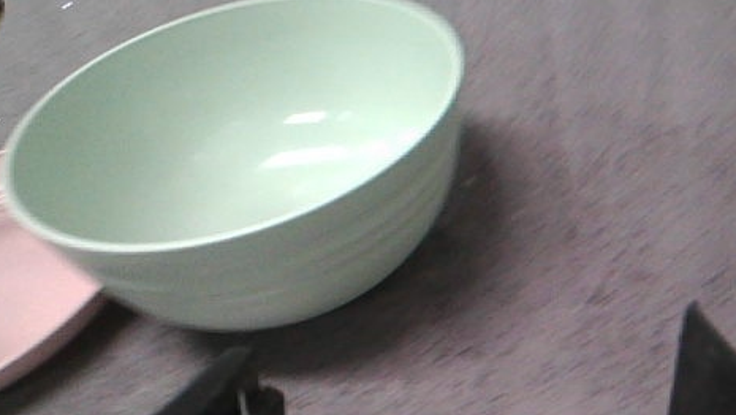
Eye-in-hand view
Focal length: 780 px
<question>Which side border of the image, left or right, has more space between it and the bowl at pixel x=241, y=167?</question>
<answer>Right</answer>
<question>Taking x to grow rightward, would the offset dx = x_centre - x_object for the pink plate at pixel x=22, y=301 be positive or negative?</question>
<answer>Positive</answer>
